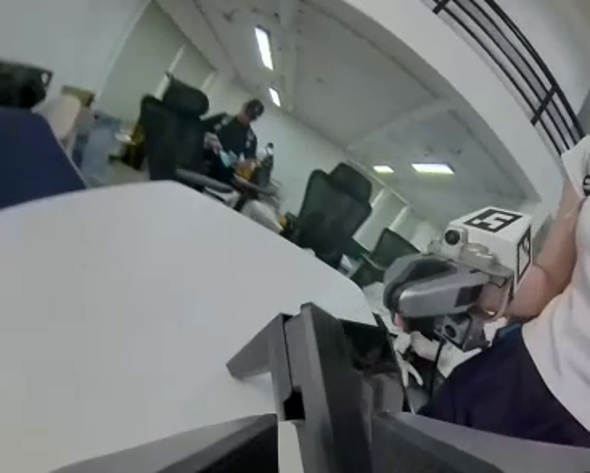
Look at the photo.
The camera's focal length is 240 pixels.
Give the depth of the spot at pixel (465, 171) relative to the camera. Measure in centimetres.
325 cm
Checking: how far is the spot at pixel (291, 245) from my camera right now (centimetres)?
69 cm
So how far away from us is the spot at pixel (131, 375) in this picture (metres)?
0.15 m
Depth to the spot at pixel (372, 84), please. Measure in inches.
123 in
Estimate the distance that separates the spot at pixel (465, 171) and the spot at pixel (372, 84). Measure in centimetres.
185 cm
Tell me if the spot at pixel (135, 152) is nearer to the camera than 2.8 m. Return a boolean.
false
